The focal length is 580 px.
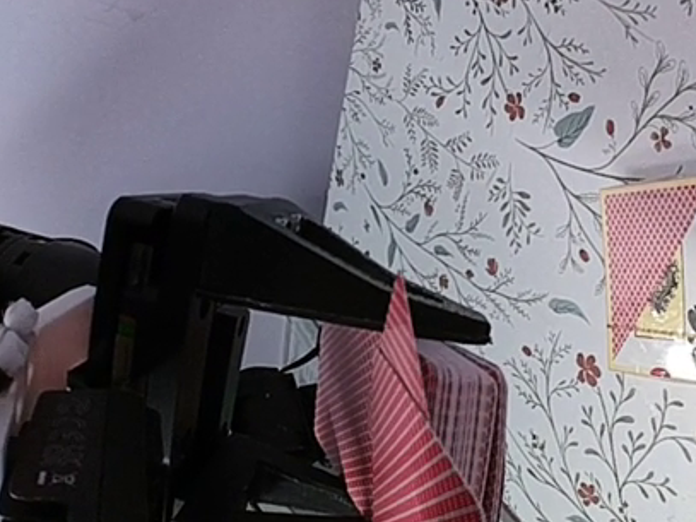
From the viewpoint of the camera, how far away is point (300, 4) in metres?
0.542

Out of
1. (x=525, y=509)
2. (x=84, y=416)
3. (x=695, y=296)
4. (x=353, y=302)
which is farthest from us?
(x=525, y=509)

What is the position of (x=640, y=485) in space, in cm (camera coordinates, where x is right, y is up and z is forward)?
(15.5, -12.0, 26.9)

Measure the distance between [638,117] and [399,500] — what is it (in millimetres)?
222

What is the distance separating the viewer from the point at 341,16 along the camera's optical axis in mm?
564

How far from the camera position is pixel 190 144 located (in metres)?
0.569

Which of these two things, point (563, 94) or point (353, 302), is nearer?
point (353, 302)

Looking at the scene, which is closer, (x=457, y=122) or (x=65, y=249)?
(x=65, y=249)

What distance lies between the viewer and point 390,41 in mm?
464

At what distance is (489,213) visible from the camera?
0.371 m

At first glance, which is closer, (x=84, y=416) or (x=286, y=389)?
(x=84, y=416)

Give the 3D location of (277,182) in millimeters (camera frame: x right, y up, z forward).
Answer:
(-77, 85, 631)

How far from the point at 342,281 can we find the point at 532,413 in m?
0.252

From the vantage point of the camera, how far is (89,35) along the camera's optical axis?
0.474 meters

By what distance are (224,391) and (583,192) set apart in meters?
0.216

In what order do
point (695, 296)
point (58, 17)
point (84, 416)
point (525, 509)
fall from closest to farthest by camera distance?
point (84, 416), point (695, 296), point (525, 509), point (58, 17)

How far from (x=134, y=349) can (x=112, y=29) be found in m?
0.446

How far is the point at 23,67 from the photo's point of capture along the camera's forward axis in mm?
459

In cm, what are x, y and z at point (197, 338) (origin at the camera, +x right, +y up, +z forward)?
(-3.9, -1.9, 14.5)

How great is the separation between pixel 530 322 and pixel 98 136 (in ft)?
1.404

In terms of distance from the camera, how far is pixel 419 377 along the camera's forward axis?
4.98 inches

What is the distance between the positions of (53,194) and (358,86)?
314mm

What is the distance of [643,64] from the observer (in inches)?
9.89
